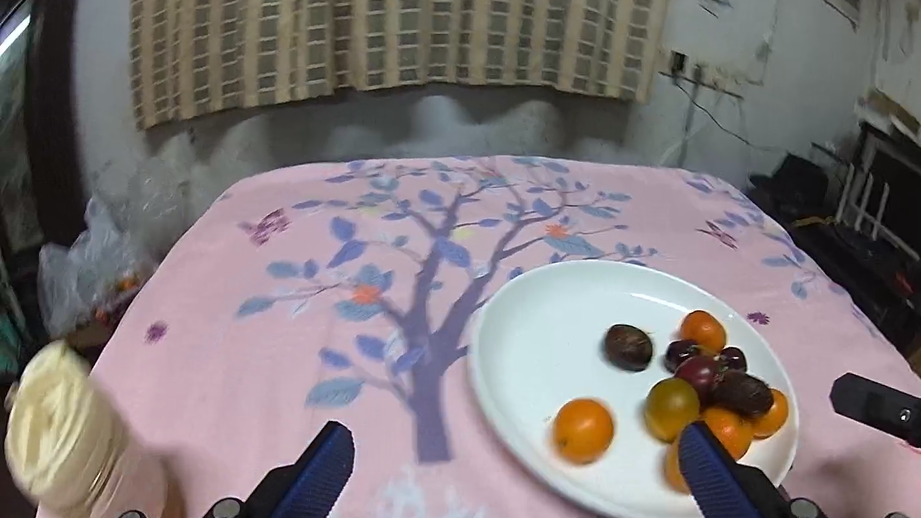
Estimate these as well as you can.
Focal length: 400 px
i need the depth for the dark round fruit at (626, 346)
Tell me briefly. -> Along the camera's viewing axis, the dark round fruit at (626, 346) is 0.297 m out.
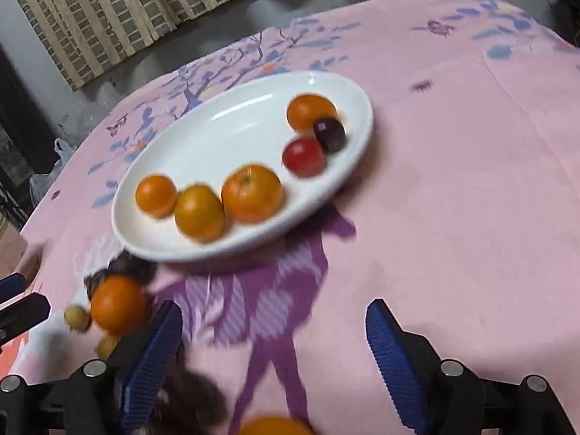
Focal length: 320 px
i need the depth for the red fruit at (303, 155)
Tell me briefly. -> Along the camera's viewing axis, the red fruit at (303, 155) is 0.229 m out.
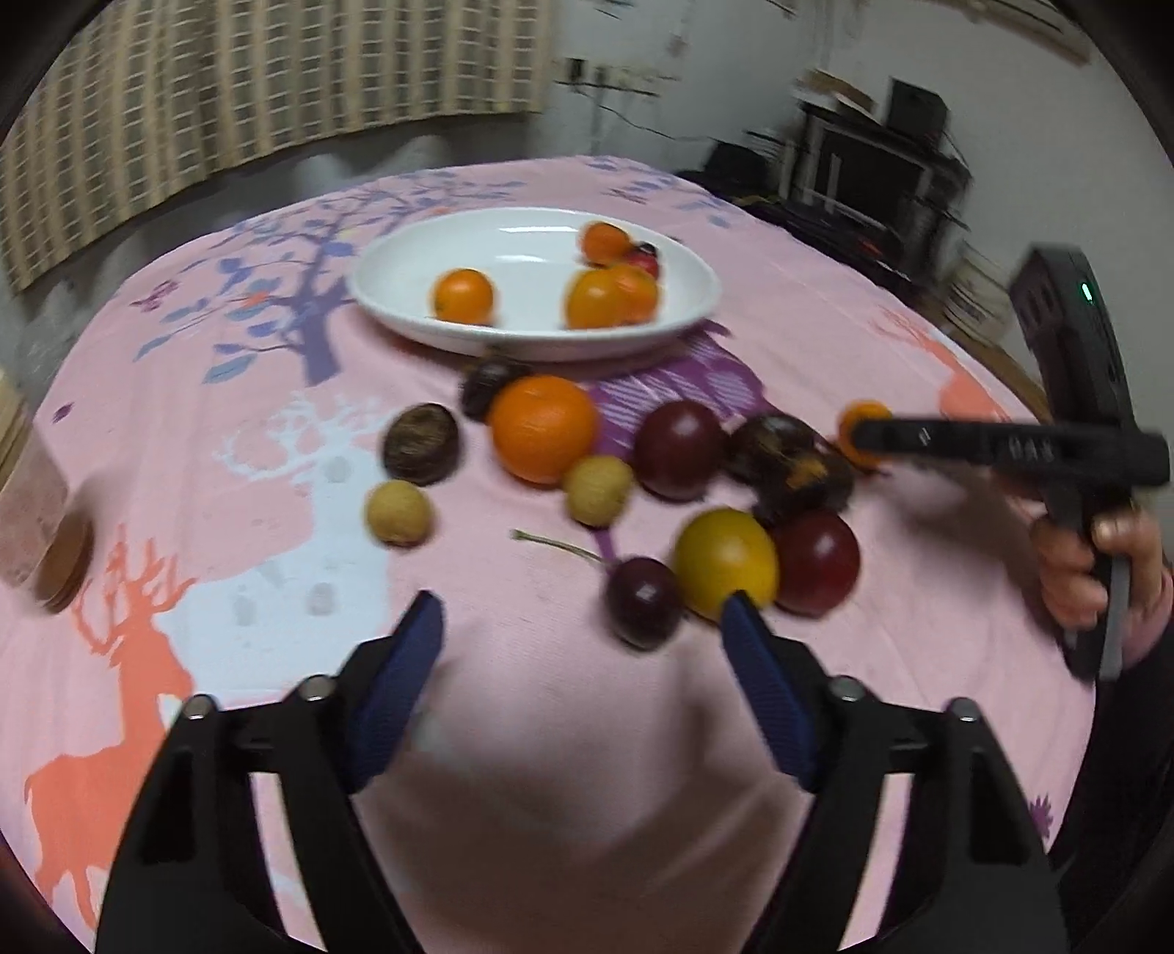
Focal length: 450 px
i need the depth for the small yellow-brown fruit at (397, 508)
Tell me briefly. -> Along the camera's viewing axis, the small yellow-brown fruit at (397, 508) is 0.155 m out.
